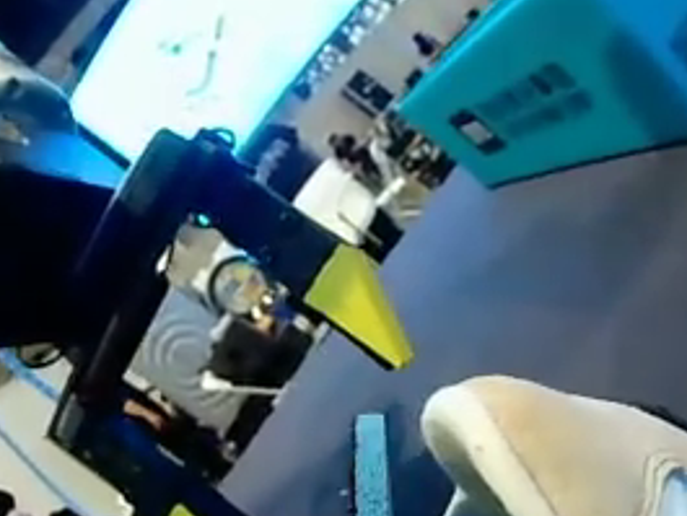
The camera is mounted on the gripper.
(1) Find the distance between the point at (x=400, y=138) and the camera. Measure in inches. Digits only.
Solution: 191.5
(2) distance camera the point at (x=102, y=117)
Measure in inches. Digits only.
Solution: 67.9
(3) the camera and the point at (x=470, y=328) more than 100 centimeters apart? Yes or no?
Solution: no
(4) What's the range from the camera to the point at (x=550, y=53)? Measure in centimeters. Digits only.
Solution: 34.0
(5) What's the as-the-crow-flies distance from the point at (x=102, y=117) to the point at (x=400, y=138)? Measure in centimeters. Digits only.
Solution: 345.9
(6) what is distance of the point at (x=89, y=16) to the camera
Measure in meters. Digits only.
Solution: 5.202
